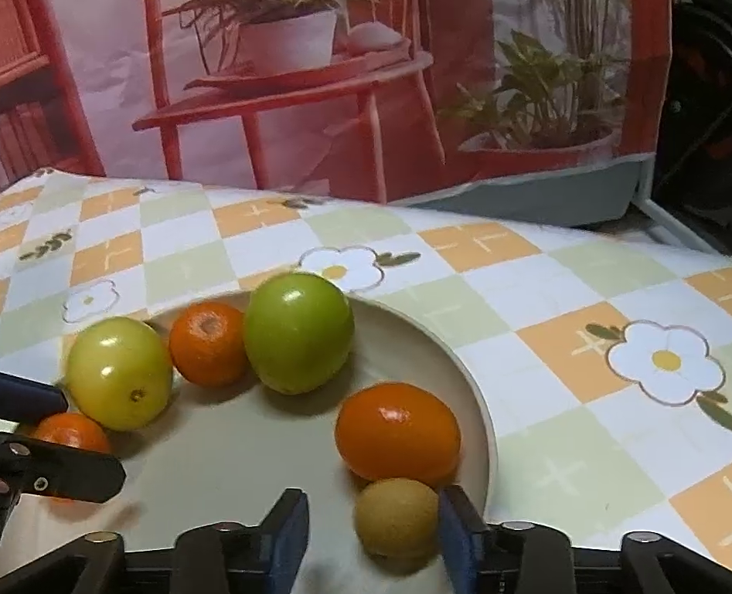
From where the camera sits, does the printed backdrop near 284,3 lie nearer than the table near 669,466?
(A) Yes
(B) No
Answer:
(B) No
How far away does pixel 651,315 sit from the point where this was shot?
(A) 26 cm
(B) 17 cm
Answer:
(A) 26 cm
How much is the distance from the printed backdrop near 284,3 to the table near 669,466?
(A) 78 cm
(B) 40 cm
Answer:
(A) 78 cm
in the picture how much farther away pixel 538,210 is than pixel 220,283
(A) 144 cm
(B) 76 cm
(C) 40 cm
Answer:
(B) 76 cm
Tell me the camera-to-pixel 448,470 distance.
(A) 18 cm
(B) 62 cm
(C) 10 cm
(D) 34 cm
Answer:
(A) 18 cm
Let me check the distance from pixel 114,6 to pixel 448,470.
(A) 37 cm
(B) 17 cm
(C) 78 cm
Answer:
(C) 78 cm
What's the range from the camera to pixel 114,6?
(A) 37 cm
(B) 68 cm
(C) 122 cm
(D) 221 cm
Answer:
(B) 68 cm
